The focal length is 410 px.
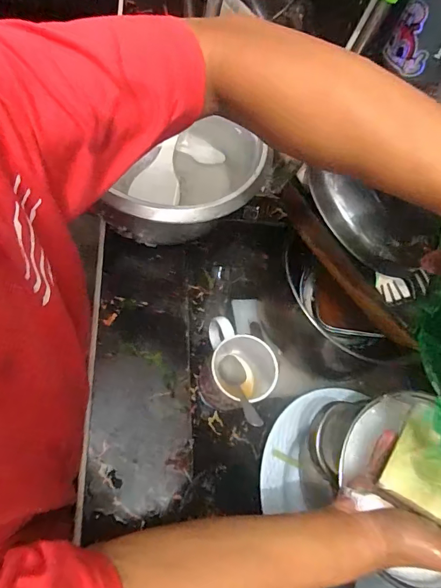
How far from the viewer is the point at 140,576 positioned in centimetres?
30.8

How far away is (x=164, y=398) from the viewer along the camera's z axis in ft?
1.594

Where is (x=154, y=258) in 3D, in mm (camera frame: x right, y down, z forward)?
(-95, -51, 556)

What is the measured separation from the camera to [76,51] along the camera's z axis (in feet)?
0.786

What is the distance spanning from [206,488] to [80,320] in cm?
23.2

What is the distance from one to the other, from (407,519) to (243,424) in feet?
0.752

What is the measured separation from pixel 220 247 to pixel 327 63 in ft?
1.417

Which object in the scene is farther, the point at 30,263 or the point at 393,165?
the point at 30,263

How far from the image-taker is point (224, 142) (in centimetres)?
57.8

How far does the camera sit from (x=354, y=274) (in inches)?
22.10

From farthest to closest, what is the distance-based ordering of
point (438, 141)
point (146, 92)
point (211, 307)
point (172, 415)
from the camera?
point (211, 307) → point (172, 415) → point (146, 92) → point (438, 141)

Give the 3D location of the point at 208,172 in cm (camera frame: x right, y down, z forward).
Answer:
(-2.1, -17.3, 57.6)

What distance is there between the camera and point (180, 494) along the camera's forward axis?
45.1 centimetres

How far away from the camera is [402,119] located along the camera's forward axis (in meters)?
0.237

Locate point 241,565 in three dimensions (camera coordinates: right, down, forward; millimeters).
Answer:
(12, 205, 328)

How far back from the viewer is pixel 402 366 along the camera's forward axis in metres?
0.596

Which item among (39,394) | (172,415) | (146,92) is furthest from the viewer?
(172,415)

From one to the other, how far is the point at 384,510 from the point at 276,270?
366 millimetres

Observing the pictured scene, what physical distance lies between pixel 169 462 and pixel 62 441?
0.142 meters

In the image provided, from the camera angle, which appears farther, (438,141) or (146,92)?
(146,92)

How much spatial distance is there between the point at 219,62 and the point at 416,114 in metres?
0.129

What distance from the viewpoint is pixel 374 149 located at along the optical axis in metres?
0.243

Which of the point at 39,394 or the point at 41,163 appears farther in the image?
the point at 39,394
